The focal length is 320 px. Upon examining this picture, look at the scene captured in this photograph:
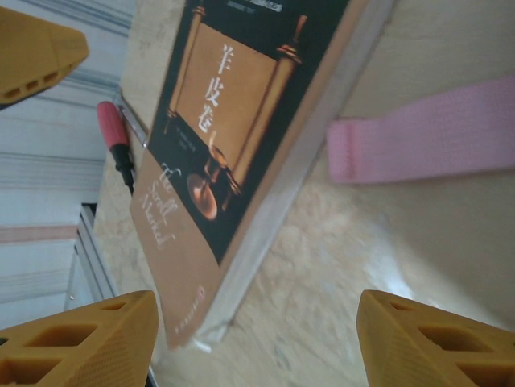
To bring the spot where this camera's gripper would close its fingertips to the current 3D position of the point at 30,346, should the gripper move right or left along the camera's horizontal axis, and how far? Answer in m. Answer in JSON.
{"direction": "left", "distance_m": 0.046}

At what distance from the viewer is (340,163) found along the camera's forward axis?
0.138m

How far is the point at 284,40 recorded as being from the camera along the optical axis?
142 mm

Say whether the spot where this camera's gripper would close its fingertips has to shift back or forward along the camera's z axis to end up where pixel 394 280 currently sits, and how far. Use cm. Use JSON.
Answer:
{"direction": "forward", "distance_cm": 2.7}

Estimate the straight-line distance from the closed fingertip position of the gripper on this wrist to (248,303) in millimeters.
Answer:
95

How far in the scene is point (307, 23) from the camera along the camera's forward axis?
13.3cm

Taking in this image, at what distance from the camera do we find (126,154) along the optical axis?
308 millimetres

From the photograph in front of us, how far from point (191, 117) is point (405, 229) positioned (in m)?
0.143

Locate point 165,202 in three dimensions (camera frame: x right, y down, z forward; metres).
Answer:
(-0.064, 0.007, 0.226)

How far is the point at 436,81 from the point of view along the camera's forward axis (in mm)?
109

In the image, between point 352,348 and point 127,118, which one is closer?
point 352,348

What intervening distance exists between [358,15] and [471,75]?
0.152 ft

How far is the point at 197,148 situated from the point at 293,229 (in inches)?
3.15

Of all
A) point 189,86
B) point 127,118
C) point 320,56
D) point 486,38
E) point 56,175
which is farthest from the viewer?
point 56,175

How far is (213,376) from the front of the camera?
0.687ft

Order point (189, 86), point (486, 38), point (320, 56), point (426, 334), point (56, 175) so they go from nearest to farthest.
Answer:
point (426, 334) < point (486, 38) < point (320, 56) < point (189, 86) < point (56, 175)

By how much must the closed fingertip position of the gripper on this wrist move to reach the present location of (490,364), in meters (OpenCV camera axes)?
(0.043, -0.002, -0.035)

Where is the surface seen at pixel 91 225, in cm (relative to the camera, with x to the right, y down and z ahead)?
(-22.5, 4.6, 43.1)

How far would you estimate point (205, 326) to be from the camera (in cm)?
18.3

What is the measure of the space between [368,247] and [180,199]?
0.127 meters

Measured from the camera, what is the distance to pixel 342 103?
13.7cm

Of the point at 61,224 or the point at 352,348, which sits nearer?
the point at 352,348

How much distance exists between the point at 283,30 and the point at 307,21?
0.51 inches

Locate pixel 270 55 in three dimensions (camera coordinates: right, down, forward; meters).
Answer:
(0.007, -0.063, 0.148)

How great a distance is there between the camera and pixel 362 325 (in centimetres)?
9.1

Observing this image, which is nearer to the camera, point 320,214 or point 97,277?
point 320,214

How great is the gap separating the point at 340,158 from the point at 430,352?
0.295 ft
